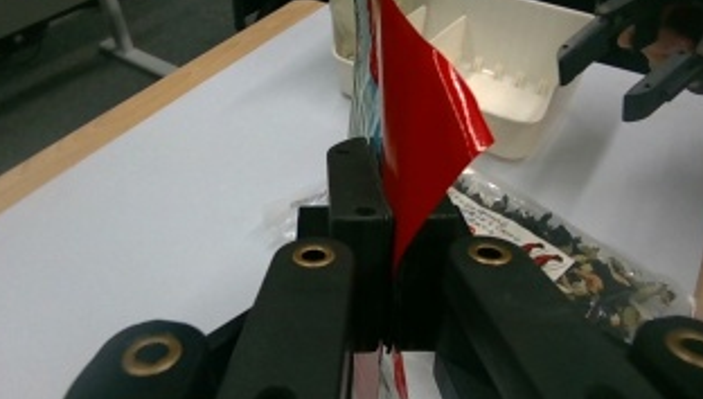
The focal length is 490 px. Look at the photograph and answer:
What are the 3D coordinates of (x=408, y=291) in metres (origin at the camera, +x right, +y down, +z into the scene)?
(0.010, 0.016, 0.088)

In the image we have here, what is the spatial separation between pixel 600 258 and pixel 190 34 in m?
2.01

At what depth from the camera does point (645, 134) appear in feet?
1.59

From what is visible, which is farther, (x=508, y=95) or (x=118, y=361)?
(x=508, y=95)

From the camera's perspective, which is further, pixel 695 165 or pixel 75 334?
pixel 695 165

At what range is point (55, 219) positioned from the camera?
41.1 cm

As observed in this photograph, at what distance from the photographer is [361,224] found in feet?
0.28

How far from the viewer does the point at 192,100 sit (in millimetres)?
533

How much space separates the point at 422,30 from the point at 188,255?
1.195ft

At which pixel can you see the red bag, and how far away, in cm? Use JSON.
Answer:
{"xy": [420, 100], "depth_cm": 7.7}

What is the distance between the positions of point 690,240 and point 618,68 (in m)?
0.25

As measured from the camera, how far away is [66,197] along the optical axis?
0.43 metres

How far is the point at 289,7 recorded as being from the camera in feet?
2.41

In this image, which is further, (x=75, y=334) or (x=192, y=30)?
(x=192, y=30)

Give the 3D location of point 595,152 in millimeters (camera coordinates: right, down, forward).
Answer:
(230, -45, 465)

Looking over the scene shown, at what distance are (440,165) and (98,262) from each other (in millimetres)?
376

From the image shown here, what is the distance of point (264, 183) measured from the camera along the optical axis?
1.444ft

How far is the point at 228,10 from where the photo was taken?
218.2cm
